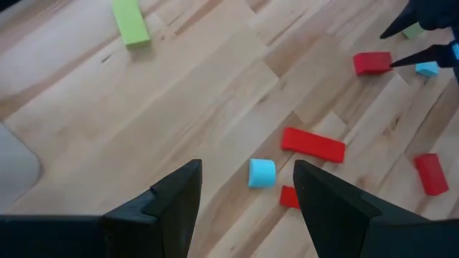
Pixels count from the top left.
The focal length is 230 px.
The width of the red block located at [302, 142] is 2.9 cm.
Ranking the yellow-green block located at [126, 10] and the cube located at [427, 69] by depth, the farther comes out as the cube.
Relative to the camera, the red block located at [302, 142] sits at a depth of 31.2 cm.
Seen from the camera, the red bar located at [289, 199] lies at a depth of 29.7 cm.
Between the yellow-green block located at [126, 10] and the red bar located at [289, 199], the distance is 30.8 cm.
